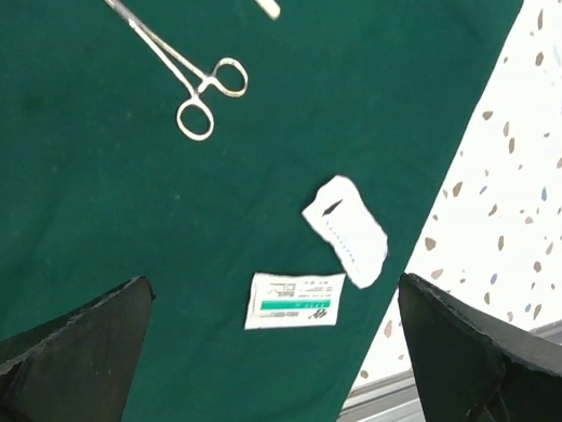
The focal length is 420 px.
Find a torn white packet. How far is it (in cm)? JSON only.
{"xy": [338, 215], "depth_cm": 36.5}
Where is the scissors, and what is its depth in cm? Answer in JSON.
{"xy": [160, 48], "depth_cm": 28.3}
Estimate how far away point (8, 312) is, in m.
0.26
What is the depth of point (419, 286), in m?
0.13
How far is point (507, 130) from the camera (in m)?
0.49
